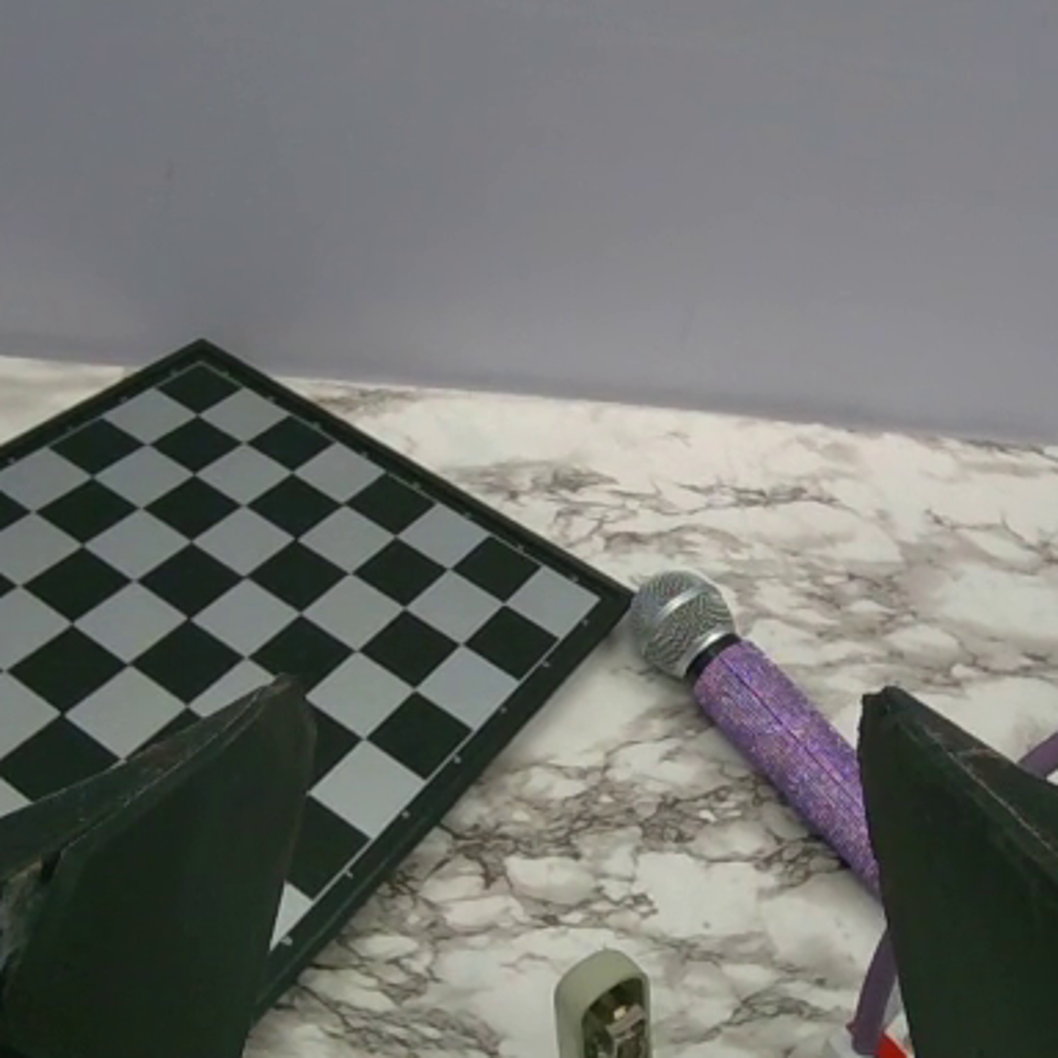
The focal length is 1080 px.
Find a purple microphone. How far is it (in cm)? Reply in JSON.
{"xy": [684, 626], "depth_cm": 53.8}
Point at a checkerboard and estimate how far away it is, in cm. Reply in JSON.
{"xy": [194, 538], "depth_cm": 54.5}
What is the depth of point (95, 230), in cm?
60.3
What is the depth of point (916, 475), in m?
0.724
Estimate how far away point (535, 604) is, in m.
0.557
